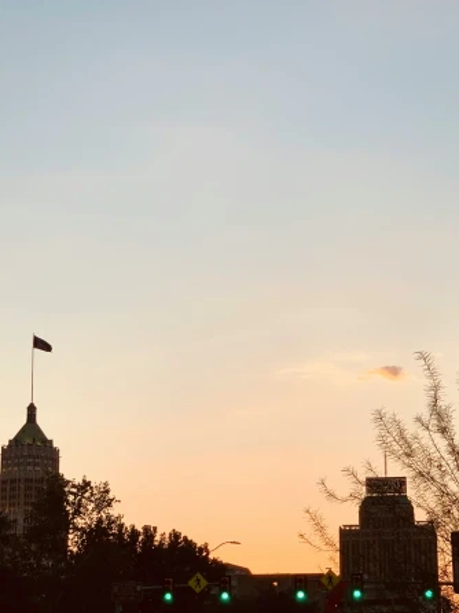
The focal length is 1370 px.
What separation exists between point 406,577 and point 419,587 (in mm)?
208

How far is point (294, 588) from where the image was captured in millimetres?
50192

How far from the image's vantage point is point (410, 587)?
16604 mm

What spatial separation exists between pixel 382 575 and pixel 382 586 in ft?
0.88

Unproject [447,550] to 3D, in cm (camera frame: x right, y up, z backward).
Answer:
(267, -299, -1672)

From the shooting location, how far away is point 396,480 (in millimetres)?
17122

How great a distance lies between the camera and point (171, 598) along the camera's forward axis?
47548 mm

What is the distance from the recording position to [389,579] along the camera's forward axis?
16.6 meters

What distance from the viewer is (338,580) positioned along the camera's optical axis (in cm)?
4536

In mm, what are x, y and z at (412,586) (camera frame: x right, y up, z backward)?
(2232, -3403, -16588)

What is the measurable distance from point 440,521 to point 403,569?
76cm

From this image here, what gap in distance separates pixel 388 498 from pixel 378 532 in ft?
1.47

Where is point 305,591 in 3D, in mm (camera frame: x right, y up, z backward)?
(2924, -10934, -52277)

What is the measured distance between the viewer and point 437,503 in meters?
16.4

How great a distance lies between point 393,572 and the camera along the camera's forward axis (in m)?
16.5

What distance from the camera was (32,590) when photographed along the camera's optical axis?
244ft

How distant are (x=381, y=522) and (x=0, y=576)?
183ft
